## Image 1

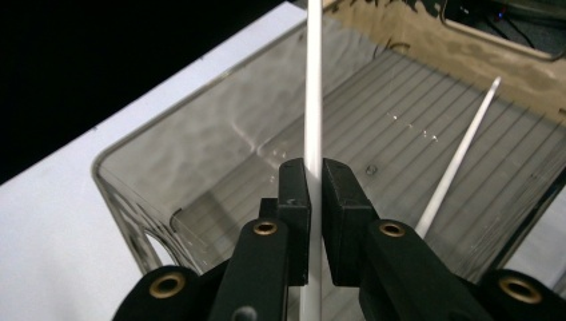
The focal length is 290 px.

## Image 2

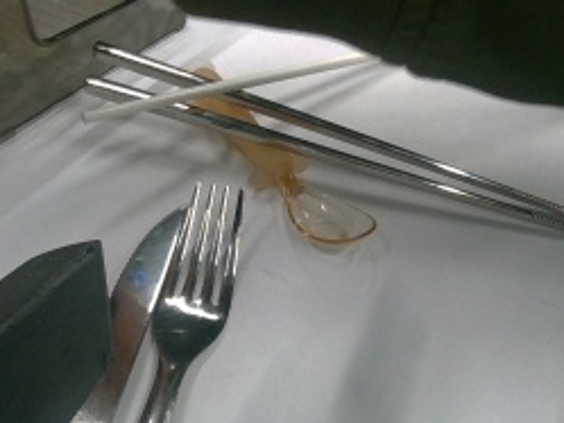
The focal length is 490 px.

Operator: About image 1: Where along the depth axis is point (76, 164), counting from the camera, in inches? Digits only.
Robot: 9.8
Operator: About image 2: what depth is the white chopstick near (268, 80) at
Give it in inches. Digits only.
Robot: 10.5
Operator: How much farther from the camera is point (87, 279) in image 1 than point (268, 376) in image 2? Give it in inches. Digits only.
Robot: 1.6
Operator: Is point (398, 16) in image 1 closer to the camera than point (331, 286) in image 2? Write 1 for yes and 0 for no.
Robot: 0
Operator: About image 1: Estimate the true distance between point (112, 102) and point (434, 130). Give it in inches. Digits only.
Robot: 12.3
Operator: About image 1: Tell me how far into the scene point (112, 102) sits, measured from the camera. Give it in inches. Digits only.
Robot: 12.2
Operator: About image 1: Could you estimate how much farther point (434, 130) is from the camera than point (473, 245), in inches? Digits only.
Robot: 1.8
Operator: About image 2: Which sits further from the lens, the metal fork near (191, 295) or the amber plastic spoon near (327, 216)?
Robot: amber plastic spoon
